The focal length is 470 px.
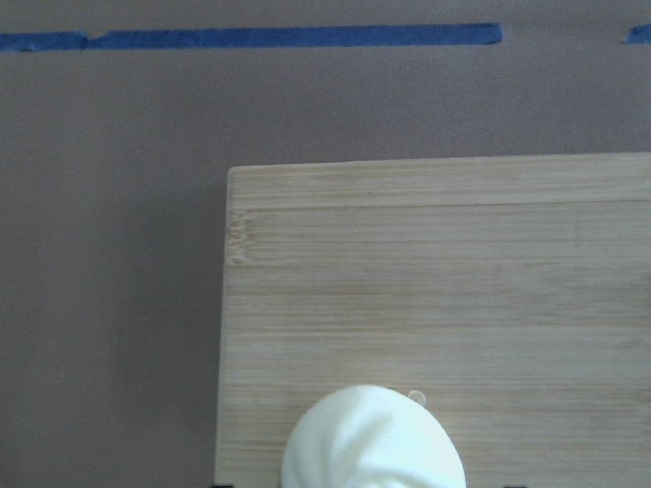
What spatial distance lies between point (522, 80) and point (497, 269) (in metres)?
0.090

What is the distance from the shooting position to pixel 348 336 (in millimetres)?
177

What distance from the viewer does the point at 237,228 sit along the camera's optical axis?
0.189 metres

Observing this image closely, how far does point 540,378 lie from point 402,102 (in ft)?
0.417

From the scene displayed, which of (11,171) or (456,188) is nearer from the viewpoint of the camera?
(456,188)

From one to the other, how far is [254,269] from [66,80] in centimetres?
13.9

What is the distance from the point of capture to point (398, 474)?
0.451ft

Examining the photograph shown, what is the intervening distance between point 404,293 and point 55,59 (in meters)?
0.202

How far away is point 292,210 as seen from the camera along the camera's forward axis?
0.188 meters

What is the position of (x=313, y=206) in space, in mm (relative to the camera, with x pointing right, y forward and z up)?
(-5, 188, 14)

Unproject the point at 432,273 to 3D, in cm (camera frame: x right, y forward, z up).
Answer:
(4.0, 17.9, -1.2)

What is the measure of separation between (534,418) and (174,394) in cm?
14.1

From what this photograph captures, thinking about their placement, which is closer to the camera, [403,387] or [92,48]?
[403,387]

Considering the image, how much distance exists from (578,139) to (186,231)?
0.573ft

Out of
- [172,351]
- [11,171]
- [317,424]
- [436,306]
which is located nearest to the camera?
[317,424]

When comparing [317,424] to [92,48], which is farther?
[92,48]

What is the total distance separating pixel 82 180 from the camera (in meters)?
0.218

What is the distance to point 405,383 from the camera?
0.567ft

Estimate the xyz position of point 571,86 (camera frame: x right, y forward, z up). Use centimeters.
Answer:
(10.7, 20.6, 6.8)

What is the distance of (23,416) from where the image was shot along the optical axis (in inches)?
7.95

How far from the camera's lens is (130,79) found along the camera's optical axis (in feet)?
0.737

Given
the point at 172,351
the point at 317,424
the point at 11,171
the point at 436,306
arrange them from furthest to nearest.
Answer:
the point at 11,171 → the point at 172,351 → the point at 436,306 → the point at 317,424

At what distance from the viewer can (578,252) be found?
0.176 metres
